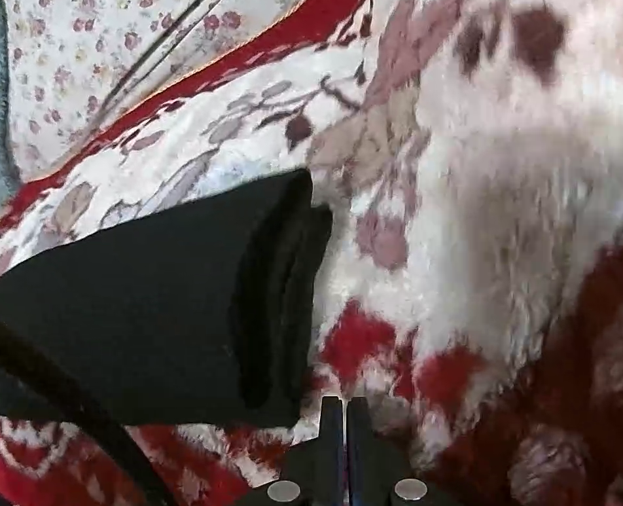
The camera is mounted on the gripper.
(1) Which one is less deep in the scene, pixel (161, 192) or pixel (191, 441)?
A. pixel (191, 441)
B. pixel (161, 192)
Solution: A. pixel (191, 441)
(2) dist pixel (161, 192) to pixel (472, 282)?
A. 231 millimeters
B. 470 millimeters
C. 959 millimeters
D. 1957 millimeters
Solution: A. 231 millimeters
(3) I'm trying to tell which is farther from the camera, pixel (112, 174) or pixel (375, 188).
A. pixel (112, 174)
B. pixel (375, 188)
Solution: A. pixel (112, 174)
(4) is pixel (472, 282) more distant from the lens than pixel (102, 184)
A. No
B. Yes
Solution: A. No
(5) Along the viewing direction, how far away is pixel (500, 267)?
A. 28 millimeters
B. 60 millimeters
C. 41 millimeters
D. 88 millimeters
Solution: D. 88 millimeters
